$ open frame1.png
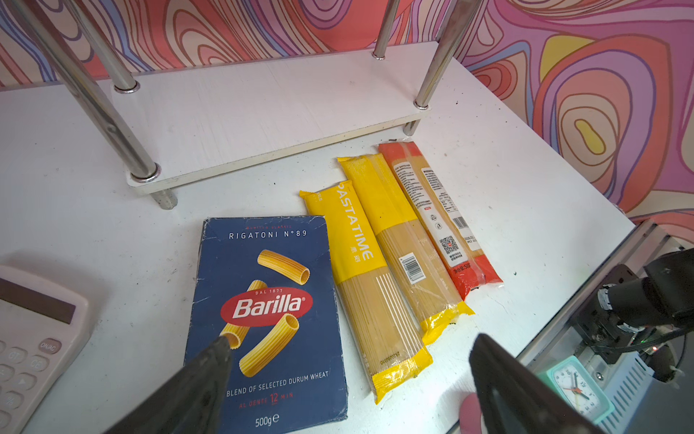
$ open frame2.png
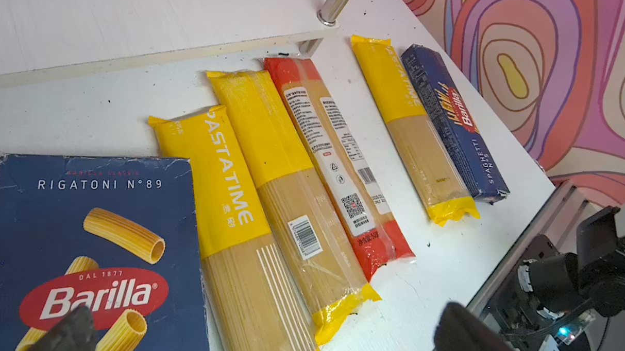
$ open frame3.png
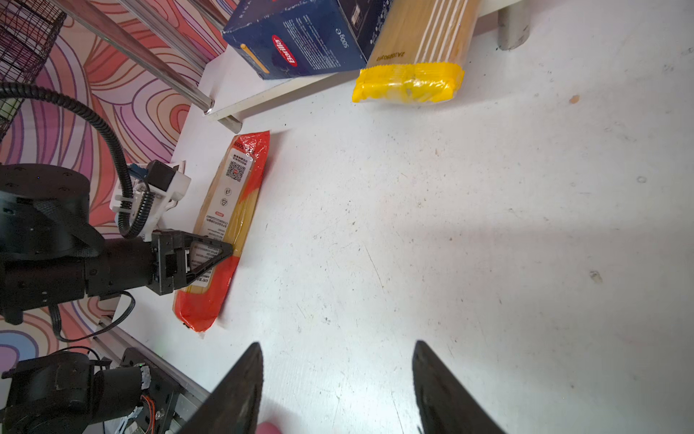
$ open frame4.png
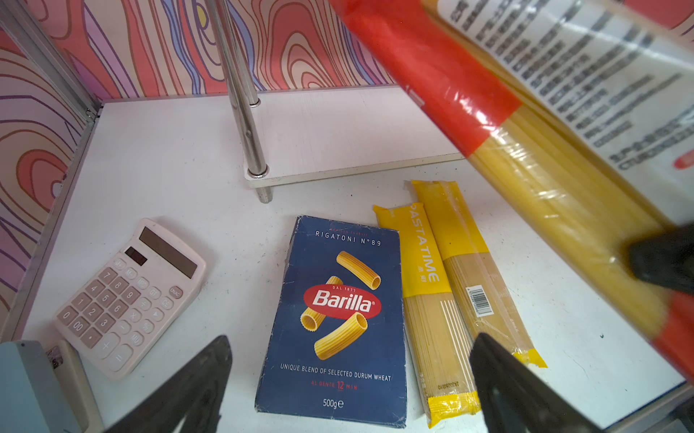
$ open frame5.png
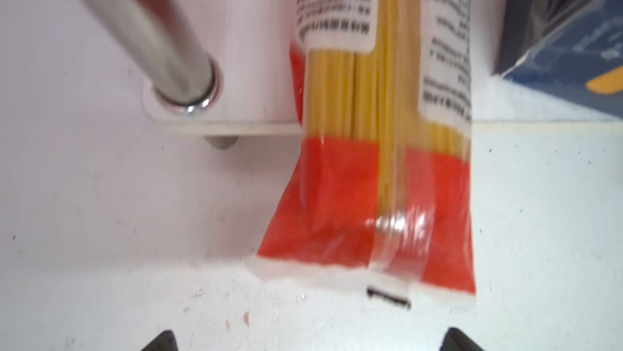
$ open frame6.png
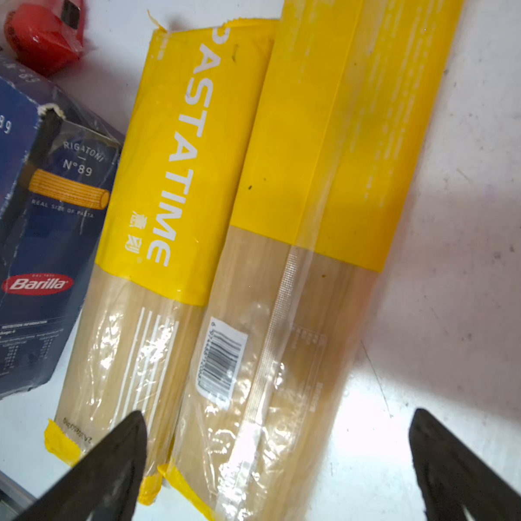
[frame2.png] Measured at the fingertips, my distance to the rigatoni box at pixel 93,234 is 197mm.
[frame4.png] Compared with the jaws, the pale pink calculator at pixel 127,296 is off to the left.
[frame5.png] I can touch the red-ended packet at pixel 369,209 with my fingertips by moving 22mm to the right, 43mm up and 18mm forward.
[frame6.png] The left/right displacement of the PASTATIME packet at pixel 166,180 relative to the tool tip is 57mm to the left.
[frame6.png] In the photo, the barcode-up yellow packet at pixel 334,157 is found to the right of the gripper.
